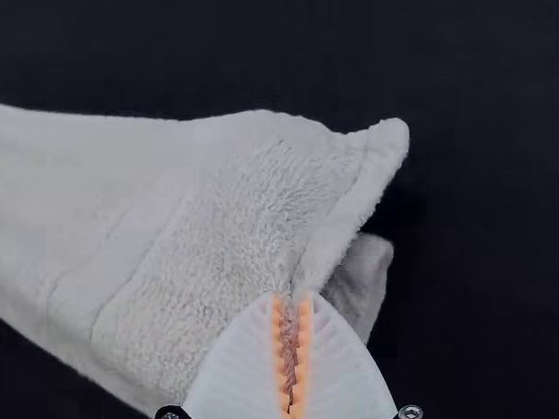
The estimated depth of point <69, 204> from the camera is 20.4 cm.
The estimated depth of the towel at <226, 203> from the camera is 17.7 cm.
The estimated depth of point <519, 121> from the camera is 16.9 cm.
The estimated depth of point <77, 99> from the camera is 25.4 cm.
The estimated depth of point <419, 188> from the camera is 17.2 cm.
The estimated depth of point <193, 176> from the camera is 19.0 cm.
